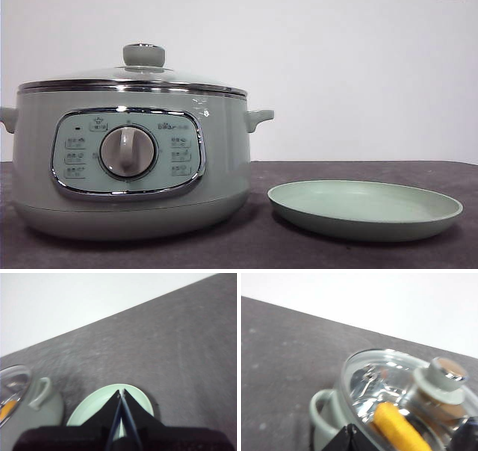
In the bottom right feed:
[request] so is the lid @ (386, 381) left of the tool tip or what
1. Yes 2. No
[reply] 2
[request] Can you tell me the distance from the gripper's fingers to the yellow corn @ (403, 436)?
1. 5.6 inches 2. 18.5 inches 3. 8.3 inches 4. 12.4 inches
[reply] 3
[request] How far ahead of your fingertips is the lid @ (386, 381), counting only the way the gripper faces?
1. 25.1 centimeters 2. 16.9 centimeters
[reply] 1
